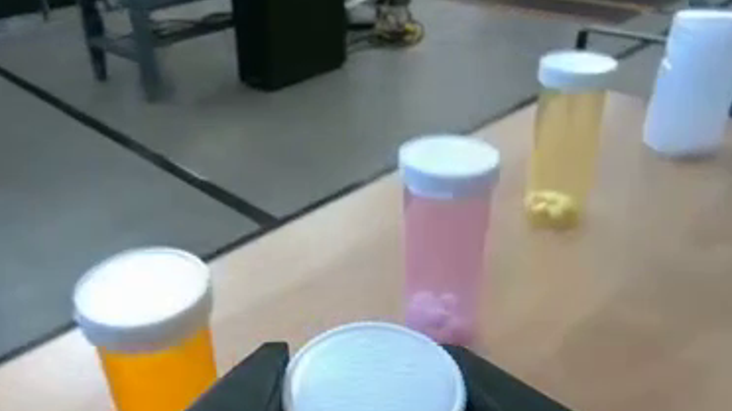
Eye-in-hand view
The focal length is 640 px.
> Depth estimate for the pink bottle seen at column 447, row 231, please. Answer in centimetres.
17.4 centimetres
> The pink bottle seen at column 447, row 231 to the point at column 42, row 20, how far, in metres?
5.258 metres
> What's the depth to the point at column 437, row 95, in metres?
3.329 metres
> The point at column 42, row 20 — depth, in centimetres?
464.1 centimetres
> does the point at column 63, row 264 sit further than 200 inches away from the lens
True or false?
False
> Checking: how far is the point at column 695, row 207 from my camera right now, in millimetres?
272 millimetres
